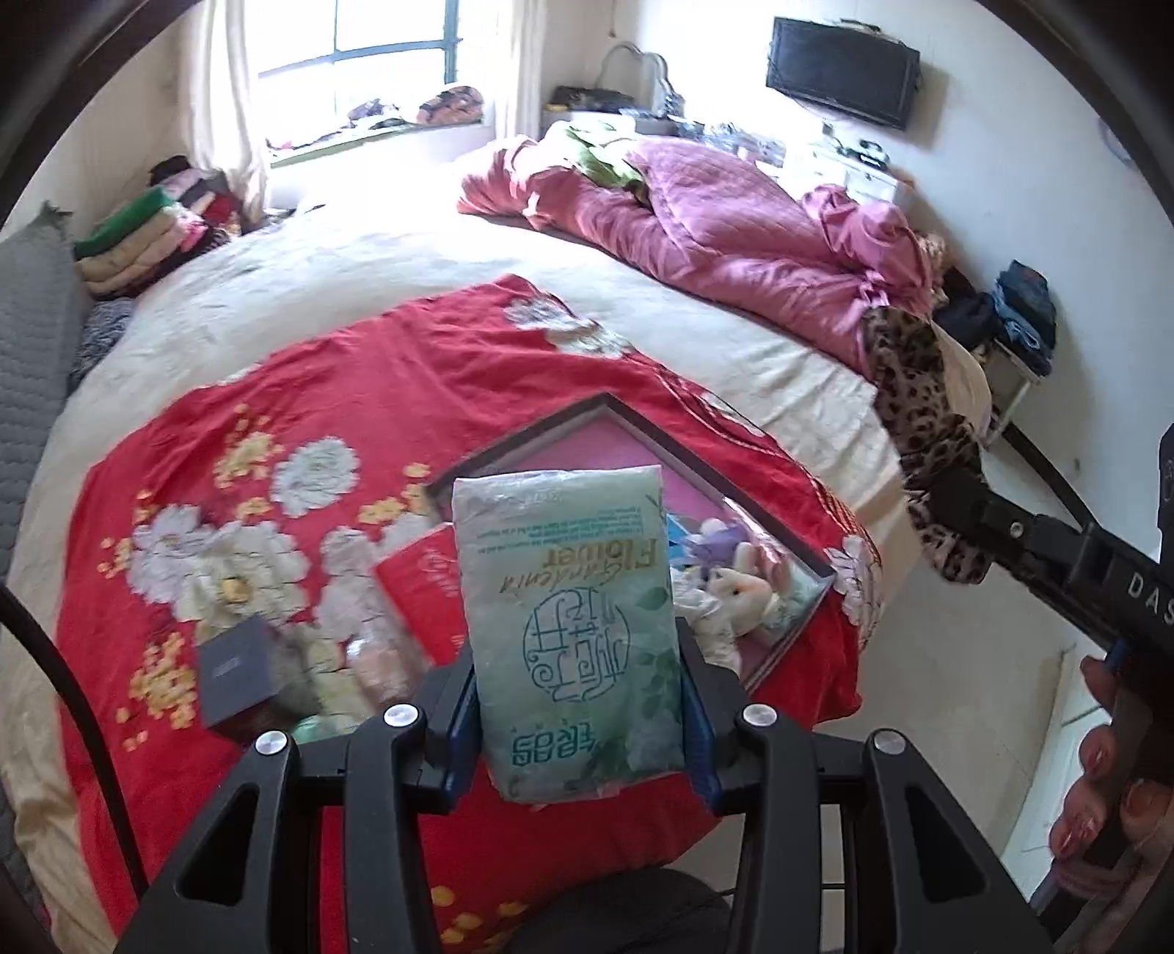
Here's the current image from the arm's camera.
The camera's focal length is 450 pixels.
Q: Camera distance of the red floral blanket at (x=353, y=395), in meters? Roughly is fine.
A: 0.50
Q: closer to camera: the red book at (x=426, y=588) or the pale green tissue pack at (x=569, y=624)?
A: pale green tissue pack
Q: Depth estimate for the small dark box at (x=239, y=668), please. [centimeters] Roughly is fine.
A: 24
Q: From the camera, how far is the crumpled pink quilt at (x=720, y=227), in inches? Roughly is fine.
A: 28
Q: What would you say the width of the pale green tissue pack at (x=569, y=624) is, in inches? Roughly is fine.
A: 2
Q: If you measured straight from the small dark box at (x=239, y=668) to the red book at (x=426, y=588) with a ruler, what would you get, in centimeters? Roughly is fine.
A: 16
